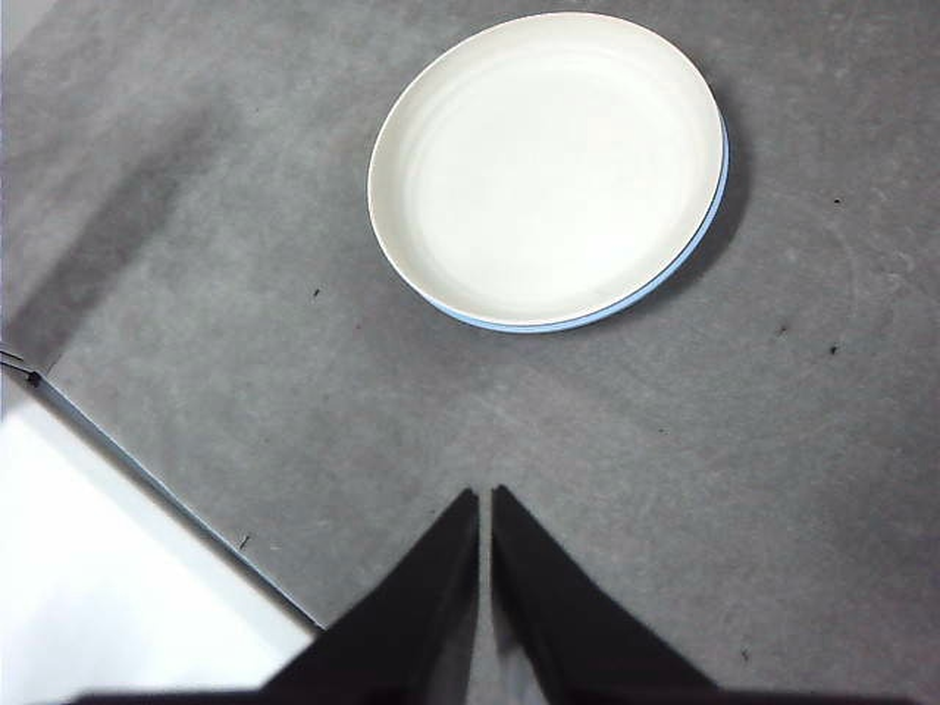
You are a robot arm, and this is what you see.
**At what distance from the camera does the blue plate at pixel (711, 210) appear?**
Around 0.339m

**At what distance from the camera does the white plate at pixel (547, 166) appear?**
Around 0.404m

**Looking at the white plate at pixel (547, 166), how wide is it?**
Around 0.202m

